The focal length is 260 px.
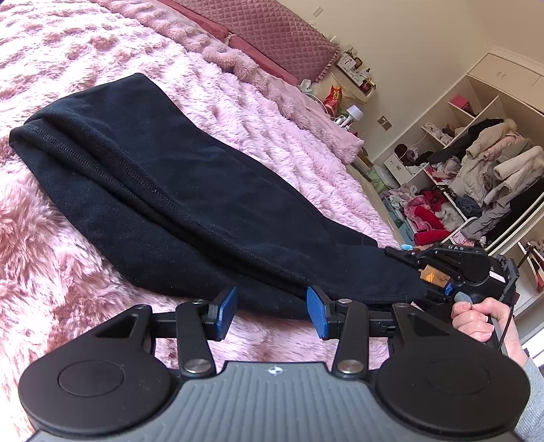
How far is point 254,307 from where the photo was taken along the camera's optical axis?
18.7 centimetres

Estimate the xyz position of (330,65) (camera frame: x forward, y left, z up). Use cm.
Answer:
(172.5, -44.8, 121.6)

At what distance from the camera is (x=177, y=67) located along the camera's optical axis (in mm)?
460

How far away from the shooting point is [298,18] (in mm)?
1535

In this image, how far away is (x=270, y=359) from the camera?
0.577 ft

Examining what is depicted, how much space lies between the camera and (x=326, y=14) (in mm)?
1618

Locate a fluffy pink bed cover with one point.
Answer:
[64, 52]

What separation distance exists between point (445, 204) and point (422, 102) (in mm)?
1093

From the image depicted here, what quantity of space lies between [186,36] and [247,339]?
875 millimetres

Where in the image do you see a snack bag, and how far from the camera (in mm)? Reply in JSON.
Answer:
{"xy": [335, 99], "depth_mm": 1715}

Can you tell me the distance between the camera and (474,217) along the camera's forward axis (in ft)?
4.791

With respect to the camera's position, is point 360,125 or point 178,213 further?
point 360,125

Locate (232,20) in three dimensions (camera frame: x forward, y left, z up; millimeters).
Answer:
(1436, 285, 1443)

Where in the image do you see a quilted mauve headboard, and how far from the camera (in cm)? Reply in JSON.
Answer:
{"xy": [274, 34], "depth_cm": 154.9}

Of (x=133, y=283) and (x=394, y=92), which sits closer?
(x=133, y=283)

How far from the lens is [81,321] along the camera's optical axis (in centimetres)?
10.9

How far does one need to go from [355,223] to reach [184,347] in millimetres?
447

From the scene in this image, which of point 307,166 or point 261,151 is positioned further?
point 307,166

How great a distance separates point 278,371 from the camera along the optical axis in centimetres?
5.9

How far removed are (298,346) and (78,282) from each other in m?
0.174
